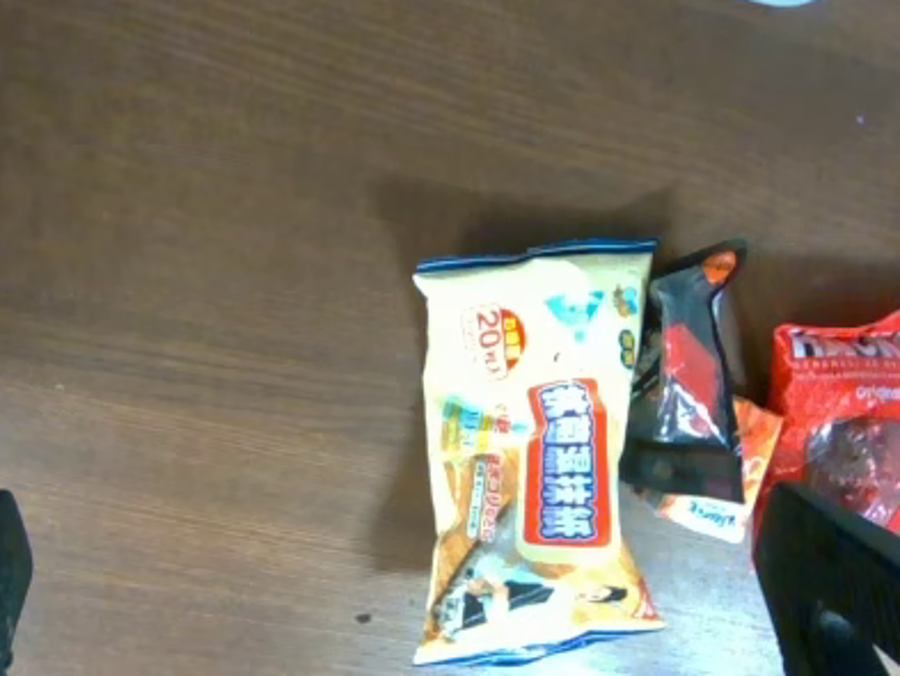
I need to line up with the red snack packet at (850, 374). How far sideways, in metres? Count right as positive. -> 0.245
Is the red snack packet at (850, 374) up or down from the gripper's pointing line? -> down
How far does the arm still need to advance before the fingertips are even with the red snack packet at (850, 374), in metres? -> 0.264
